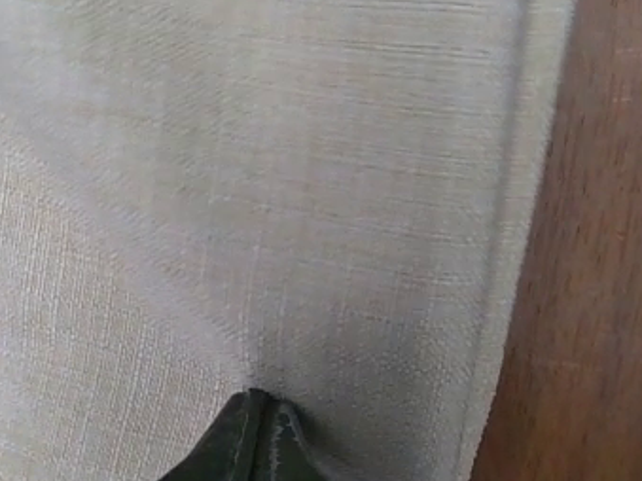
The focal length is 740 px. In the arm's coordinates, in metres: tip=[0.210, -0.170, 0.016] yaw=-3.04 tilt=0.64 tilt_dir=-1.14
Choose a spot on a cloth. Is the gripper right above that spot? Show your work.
Cloth: pixel (95, 133)
Spot straight below the gripper: (267, 408)
Offset right in the image ≈ -0.033 m
Offset up in the image ≈ 0.055 m
Image right, in the arm's axes = (cos(yaw), sin(yaw)) = (cos(-3.04), sin(-3.04)) = (-0.995, -0.101)
Image up, in the arm's axes = (-sin(yaw), cos(yaw)) = (0.101, -0.995)
Move = offset right × image right + offset up × image up = -0.033 × (-0.995, -0.101) + 0.055 × (0.101, -0.995) = (0.038, -0.051) m
Goal = tip + move = (0.210, -0.170) + (0.038, -0.051) = (0.248, -0.221) m
Distance to move = √(0.038² + (-0.051)²) = 0.064 m
Lined up (within 0.02 m)? 0.064 ≥ 0.02, so no
